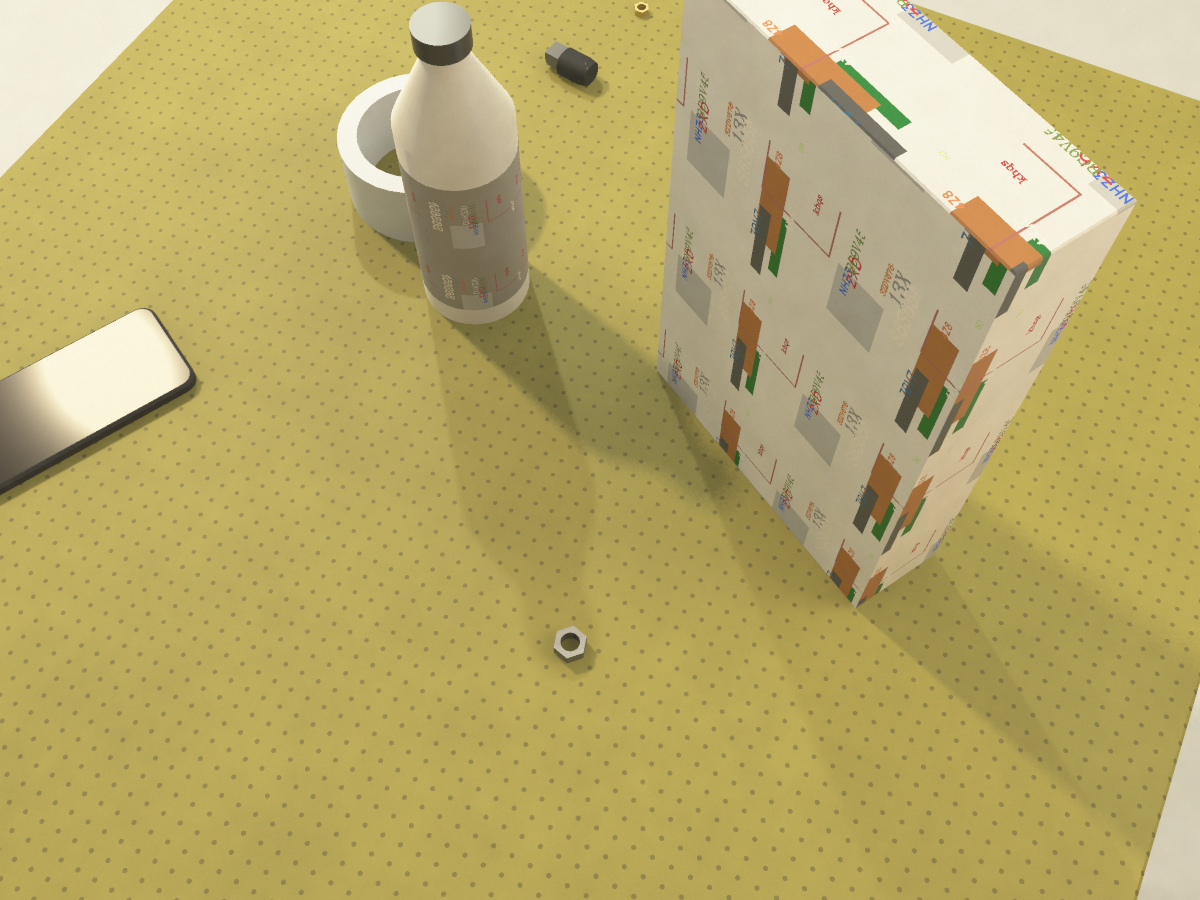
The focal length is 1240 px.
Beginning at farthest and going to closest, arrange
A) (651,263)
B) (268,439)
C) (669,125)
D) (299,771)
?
(669,125) → (651,263) → (268,439) → (299,771)

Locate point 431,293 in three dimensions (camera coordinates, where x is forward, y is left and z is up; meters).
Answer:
(0.759, 0.103, 0.096)

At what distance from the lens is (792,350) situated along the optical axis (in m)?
0.583

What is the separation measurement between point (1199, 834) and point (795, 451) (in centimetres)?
102.5

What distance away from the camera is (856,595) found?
666 mm

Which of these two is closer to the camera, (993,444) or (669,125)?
(993,444)

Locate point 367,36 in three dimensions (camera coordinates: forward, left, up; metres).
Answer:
(0.888, 0.166, 0.296)

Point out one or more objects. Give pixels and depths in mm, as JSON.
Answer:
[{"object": "nut", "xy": [566, 635], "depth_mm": 663}, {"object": "box", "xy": [864, 265], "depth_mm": 492}]

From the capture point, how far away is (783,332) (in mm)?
581

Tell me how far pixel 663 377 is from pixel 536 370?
0.252ft

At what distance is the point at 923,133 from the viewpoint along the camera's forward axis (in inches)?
17.52

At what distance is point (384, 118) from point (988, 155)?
0.476 meters

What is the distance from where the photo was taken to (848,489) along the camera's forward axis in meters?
0.608

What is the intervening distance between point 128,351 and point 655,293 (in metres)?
0.322

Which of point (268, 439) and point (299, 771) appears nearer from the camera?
point (299, 771)

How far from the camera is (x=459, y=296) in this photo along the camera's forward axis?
2.437 feet

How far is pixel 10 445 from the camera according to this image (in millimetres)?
716

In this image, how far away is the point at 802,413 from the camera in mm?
608
